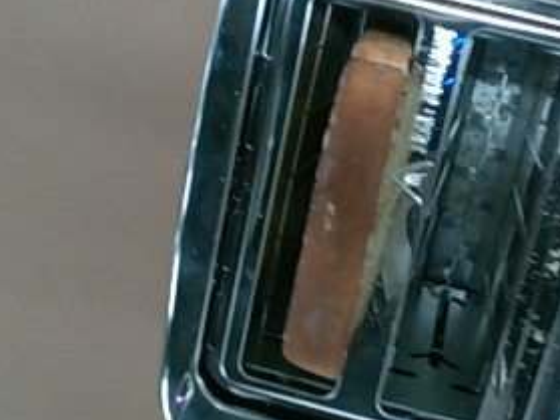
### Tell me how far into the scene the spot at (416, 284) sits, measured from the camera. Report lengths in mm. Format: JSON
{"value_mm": 270}

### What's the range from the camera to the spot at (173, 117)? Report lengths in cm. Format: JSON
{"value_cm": 46.7}

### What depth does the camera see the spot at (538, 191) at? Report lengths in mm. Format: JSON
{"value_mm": 249}

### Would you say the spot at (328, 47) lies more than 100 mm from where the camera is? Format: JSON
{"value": true}

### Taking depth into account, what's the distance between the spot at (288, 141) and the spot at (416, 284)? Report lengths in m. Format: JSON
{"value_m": 0.067}

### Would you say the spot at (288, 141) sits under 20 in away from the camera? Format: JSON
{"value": true}

